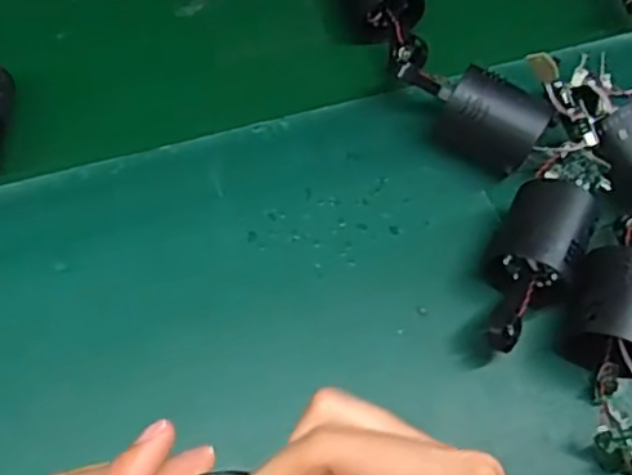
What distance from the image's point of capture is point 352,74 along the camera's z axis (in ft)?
1.82

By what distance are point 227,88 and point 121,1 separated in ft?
0.37

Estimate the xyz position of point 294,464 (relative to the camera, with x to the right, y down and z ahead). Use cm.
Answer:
(-0.7, 6.8, 21.5)

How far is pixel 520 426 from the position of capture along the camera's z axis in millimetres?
451

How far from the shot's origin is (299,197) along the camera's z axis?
503mm

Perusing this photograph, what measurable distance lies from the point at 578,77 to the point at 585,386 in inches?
8.85

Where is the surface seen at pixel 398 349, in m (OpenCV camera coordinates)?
(0.053, 0.072, 0.465)

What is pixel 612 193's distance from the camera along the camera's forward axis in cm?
51.4

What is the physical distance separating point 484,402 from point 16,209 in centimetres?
32.9

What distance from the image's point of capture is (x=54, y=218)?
1.529 ft

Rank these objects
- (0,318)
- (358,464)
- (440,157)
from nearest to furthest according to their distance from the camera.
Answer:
(358,464), (0,318), (440,157)

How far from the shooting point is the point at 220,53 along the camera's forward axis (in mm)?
569

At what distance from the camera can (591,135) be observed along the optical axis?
0.51 m

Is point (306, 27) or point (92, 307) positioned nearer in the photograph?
point (92, 307)

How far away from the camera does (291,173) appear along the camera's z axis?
51.0 cm

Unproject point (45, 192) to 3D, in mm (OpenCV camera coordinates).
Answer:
(-183, -31, 477)

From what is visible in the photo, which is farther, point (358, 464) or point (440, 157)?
point (440, 157)

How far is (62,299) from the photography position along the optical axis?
438 mm

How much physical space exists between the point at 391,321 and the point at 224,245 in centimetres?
12.1

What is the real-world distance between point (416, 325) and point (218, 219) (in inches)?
5.87

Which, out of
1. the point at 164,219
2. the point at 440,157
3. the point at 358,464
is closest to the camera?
the point at 358,464

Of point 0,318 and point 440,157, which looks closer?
point 0,318

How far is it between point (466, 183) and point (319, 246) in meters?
0.12
